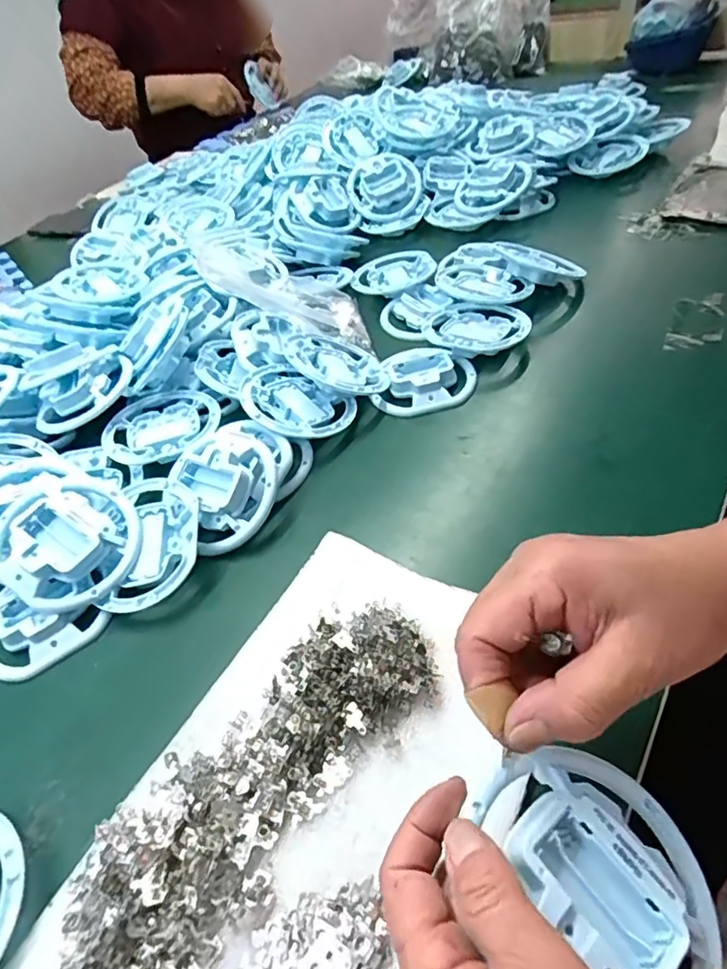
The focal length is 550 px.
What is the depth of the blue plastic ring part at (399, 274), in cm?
68.2
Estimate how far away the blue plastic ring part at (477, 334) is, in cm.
56.3
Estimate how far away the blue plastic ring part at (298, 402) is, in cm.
51.2
